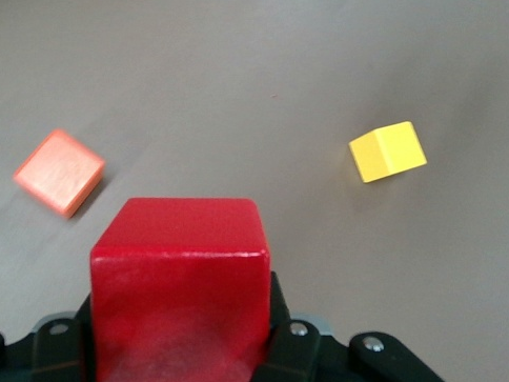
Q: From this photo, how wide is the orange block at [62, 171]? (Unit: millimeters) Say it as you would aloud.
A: Fifty-five millimetres.
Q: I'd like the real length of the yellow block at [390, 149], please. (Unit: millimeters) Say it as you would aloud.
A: Sixty-seven millimetres.
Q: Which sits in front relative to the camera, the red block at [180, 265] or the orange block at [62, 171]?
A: The red block.
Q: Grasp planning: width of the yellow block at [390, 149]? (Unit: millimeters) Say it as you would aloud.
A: Forty-eight millimetres.
